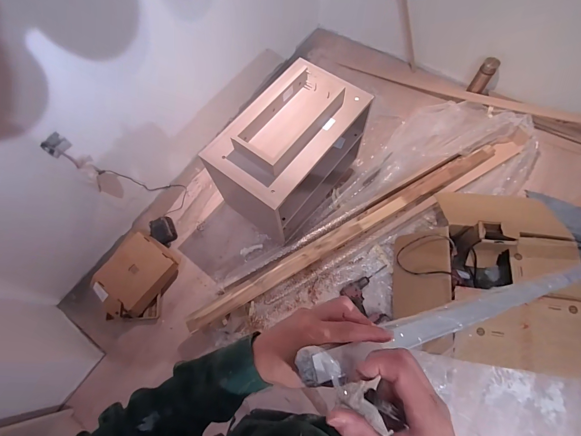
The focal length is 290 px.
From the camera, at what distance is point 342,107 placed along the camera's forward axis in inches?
43.79

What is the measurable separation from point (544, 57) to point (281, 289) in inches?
64.27

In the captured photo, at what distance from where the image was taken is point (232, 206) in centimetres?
141.4

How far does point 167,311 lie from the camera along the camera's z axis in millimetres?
1334

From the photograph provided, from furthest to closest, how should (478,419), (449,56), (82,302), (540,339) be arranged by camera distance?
(449,56) → (82,302) → (478,419) → (540,339)

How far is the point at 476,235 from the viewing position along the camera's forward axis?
1.136 m

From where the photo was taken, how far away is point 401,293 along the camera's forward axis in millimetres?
1240

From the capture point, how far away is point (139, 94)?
3.916 feet

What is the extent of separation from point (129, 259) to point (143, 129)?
565 millimetres

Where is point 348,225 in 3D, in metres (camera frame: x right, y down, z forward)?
(0.263, 0.036, 1.342)

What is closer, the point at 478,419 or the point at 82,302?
the point at 478,419

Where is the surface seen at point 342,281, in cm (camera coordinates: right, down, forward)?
(23.9, 28.9, 134.5)

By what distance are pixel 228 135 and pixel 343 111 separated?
43.9 centimetres

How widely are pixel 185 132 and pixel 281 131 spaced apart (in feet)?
2.016

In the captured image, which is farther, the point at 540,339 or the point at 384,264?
the point at 384,264

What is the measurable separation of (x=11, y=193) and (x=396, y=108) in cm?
175.0

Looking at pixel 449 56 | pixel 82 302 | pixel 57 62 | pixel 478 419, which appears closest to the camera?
pixel 57 62

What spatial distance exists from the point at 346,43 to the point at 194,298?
1.703 metres

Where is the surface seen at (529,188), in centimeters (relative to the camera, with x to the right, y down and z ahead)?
(116.1, -14.2, 143.3)

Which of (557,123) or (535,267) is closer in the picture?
(535,267)

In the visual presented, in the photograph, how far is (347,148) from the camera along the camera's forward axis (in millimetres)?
1301

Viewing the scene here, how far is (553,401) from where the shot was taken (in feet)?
3.647

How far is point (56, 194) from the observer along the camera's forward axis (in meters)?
1.158
